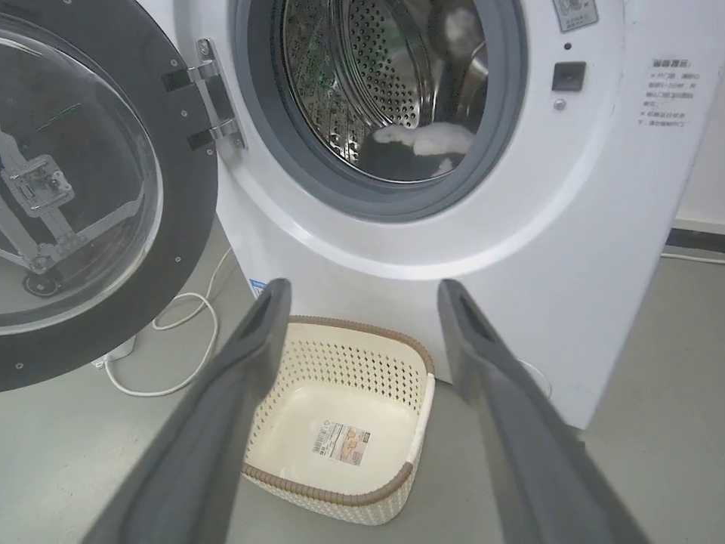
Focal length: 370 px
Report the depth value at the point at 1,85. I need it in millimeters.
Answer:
about 302 mm
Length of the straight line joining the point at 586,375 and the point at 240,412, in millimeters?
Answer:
about 493 mm
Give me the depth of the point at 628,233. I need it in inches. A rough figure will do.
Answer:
about 13 in
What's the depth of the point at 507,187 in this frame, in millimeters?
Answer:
about 377 mm
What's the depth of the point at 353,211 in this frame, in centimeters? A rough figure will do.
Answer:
about 50 cm
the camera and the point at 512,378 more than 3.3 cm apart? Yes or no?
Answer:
yes
